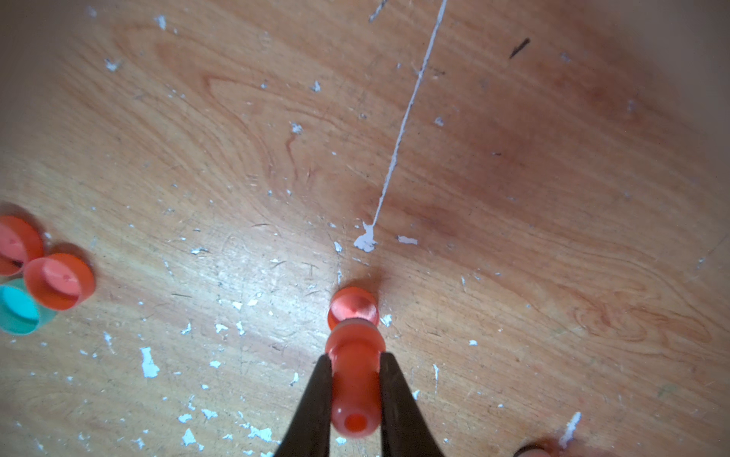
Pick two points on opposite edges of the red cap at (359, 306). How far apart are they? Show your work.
Physical size ≈ 2.5 cm
Edge pixels: (329, 308), (377, 306)
Size in the image = √((377 − 329)² + (308 − 306)²) = 48 px
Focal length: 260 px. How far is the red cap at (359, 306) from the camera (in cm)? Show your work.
Depth = focal length × physical size ÷ size in the image = 260 × 2.5 ÷ 48 = 13.5 cm
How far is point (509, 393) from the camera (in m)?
0.151
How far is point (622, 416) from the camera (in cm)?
15.6
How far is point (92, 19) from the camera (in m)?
0.103
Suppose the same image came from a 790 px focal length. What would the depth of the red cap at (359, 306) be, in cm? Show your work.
Depth = focal length × physical size ÷ size in the image = 790 × 2.5 ÷ 48 = 41.1 cm
